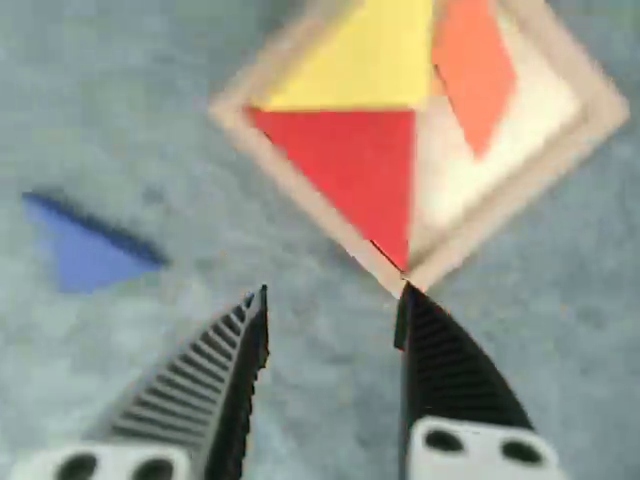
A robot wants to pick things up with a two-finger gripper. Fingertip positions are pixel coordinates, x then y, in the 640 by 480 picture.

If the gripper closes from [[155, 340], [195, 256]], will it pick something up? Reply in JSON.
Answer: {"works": false, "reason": "misses"}

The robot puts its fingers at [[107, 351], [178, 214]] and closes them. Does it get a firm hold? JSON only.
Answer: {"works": false, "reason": "slips"}

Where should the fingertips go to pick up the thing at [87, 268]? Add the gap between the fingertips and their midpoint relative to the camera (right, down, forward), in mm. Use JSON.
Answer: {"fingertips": [[64, 304], [108, 203]], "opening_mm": 54, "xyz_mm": [-106, 6, 206]}

